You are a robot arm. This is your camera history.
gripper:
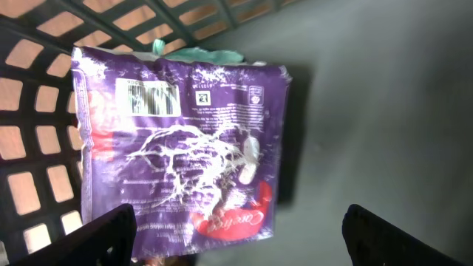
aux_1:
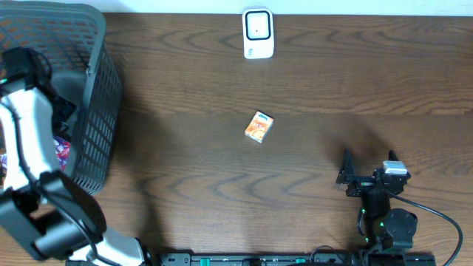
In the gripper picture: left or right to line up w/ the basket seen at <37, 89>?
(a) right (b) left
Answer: (b) left
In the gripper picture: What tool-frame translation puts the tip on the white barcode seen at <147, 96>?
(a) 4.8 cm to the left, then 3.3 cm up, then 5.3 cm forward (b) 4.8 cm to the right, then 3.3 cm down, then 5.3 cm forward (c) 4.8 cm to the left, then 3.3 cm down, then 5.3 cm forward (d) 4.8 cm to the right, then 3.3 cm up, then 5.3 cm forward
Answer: (a) 4.8 cm to the left, then 3.3 cm up, then 5.3 cm forward
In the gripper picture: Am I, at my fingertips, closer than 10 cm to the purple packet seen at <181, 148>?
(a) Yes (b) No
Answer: (a) Yes
